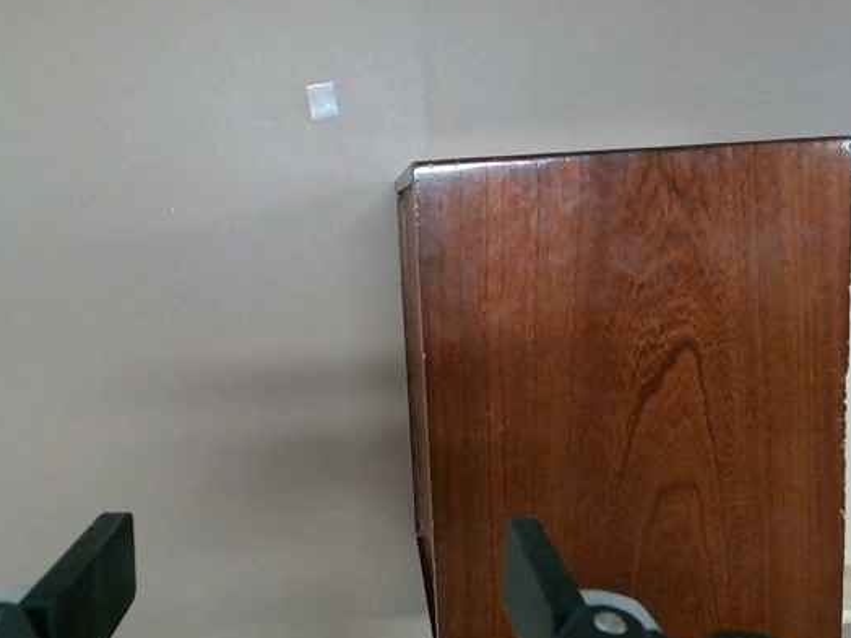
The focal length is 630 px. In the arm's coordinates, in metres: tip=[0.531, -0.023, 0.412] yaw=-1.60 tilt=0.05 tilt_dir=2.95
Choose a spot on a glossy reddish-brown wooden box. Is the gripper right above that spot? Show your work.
Glossy reddish-brown wooden box: at (627, 314)
Where the gripper would land: (353, 295)
Offset right in the image ≈ 0.167 m
Offset up in the image ≈ 0.017 m, ignoring height (the point only appears below the landing spot because of the viewpoint)
Image right, in the arm's axes = (cos(yaw), sin(yaw)) = (cos(-1.60), sin(-1.60)) = (-0.029, -1.000)
Image up, in the arm's axes = (-sin(yaw), cos(yaw)) = (1.000, -0.029)
Move = offset right × image right + offset up × image up = 0.167 × (-0.029, -1.000) + 0.017 × (1.000, -0.029) = (0.012, -0.167) m
Goal = tip + move = (0.531, -0.023) + (0.012, -0.167) = (0.543, -0.190) m
Length of the move = √(0.012² + (-0.167)²) = 0.167 m
Lined up (within 0.02 m)? 0.167 ≥ 0.02, so no
